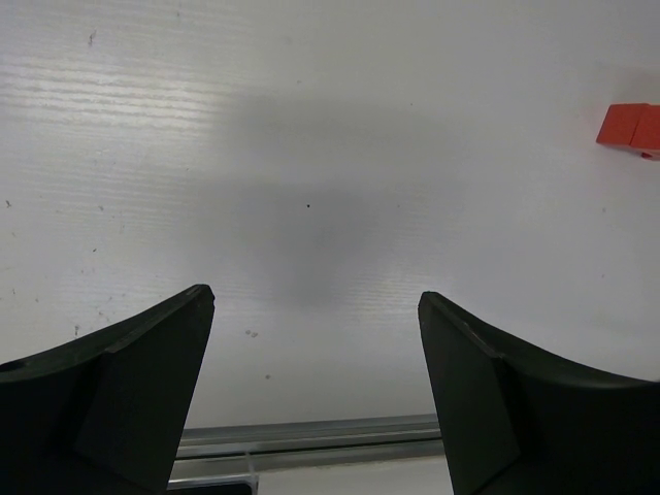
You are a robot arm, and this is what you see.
the red-orange block near (x=631, y=126) distance to camera: 29.1 cm
depth to the spot at (x=632, y=149): 30.0 cm
the spot at (x=241, y=118) range from camera: 25.4 cm
distance camera to the spot at (x=160, y=193): 25.7 cm
depth to the spot at (x=95, y=360): 7.9 cm
the spot at (x=566, y=383) depth (from camera): 6.3 cm
